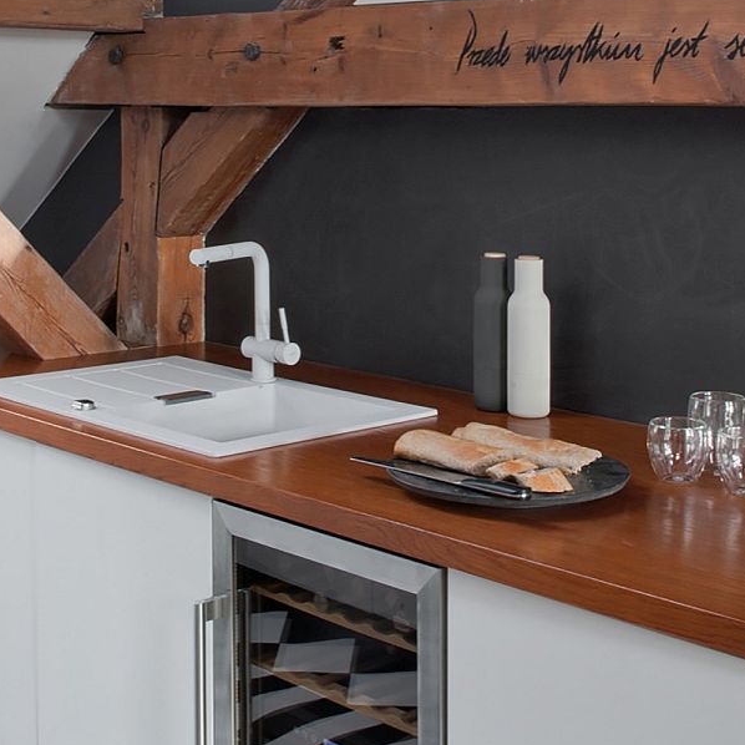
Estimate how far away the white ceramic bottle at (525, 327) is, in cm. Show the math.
Endpoints: (529, 255), (529, 419)
Actual size ≈ 26.0 cm
Size in the image = 419 − 255 = 164 px
Focal length ≈ 1570 px
Distance = focal length × actual size ÷ size in the image = 1570 × 26.0 ÷ 164 = 248.9 cm
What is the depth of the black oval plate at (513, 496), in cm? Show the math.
Endpoints: (395, 485), (630, 479)
Actual size ≈ 29.1 cm
Size in the image = √((630 − 395)² + (485 − 479)²) = 235 px
Distance = focal length × actual size ÷ size in the image = 1570 × 29.1 ÷ 235 = 194.4 cm
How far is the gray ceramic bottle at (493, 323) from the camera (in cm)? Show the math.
Endpoints: (493, 252), (487, 412)
Actual size ≈ 26.0 cm
Size in the image = √((493 − 487)² + (412 − 252)²) = 160 px
Distance = focal length × actual size ÷ size in the image = 1570 × 26.0 ÷ 160 = 255.1 cm
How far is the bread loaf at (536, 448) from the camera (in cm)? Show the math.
Endpoints: (455, 433), (597, 462)
Actual size ≈ 19.2 cm
Size in the image = √((597 − 455)² + (462 − 433)²) = 145 px
Distance = focal length × actual size ÷ size in the image = 1570 × 19.2 ÷ 145 = 207.9 cm
